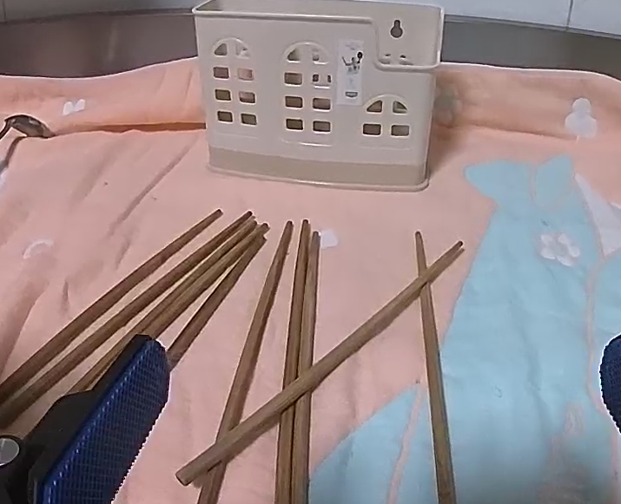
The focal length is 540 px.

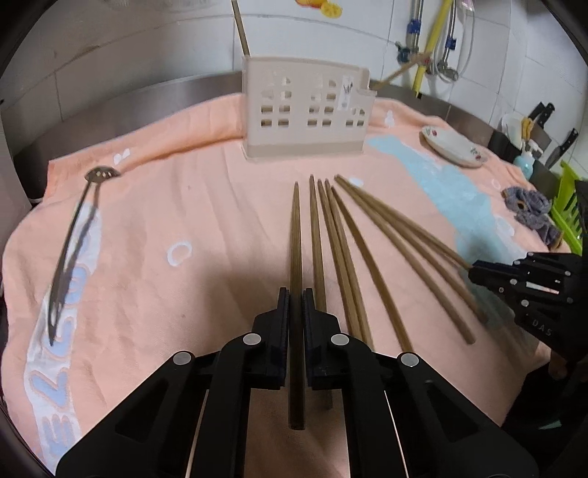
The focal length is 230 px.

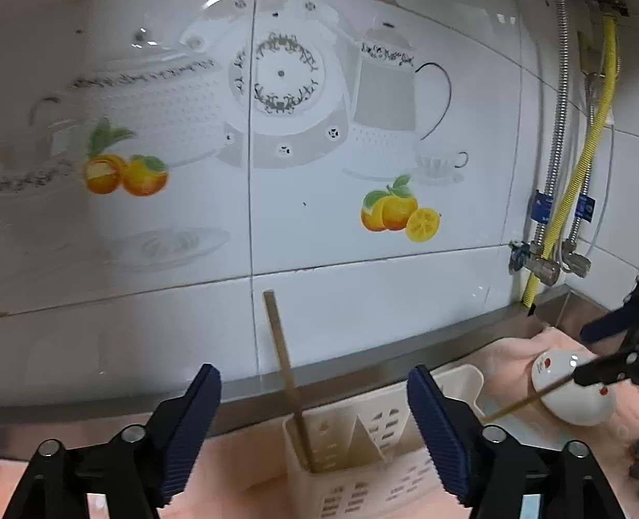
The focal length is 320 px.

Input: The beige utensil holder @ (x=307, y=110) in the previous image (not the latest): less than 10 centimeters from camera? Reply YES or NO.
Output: NO
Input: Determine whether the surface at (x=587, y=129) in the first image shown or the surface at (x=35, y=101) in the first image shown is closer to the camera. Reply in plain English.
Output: In the depth comparison of the surface at (x=587, y=129) in the first image shown and the surface at (x=35, y=101) in the first image shown, the closer one is the surface at (x=587, y=129) in the first image shown.
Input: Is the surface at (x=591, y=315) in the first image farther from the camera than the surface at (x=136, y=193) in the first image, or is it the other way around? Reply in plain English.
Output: Between the surface at (x=591, y=315) in the first image and the surface at (x=136, y=193) in the first image, the one lying at greater depth is the surface at (x=136, y=193) in the first image.
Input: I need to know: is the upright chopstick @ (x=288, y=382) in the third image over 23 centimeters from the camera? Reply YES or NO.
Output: YES
